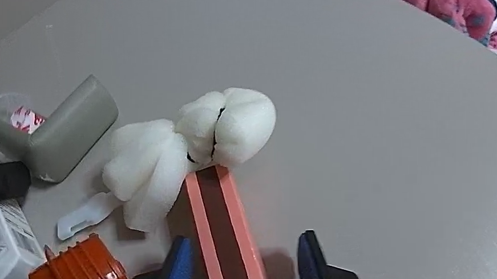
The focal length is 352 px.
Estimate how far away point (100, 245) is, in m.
0.113
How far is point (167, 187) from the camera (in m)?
0.128
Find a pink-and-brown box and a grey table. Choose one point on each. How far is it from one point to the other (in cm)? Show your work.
Pink-and-brown box: at (233, 252), depth ~ 11.8 cm
Grey table: at (387, 127), depth ~ 16.0 cm
Difference across the image ~ 8.7 cm
Depth difference = 16.0 - 11.8 = 4.2 cm
Distance = sqrt(difference across the image**2 + depth difference**2) = sqrt(8.7**2 + 4.2**2) = 9.7 cm
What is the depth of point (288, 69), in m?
0.193
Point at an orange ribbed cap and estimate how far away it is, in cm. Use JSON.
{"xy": [78, 277], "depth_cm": 10.1}
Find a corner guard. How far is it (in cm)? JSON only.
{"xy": [68, 132], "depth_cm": 15.9}
